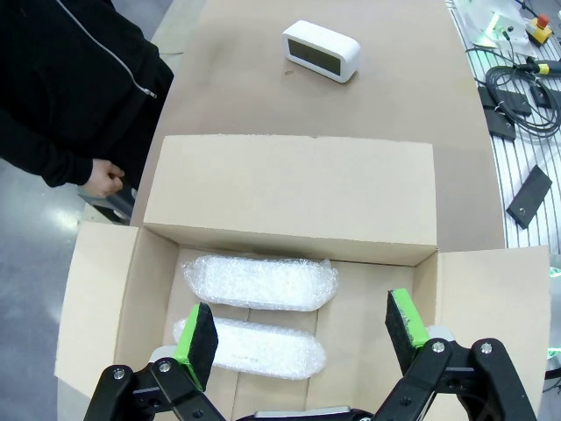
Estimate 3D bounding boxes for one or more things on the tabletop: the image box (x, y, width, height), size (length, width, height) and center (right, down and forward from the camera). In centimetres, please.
- white digital clock: [282, 20, 78, 62], [13.5, 5.6, 7.2], [7.3, -27.2, 50.5] cm

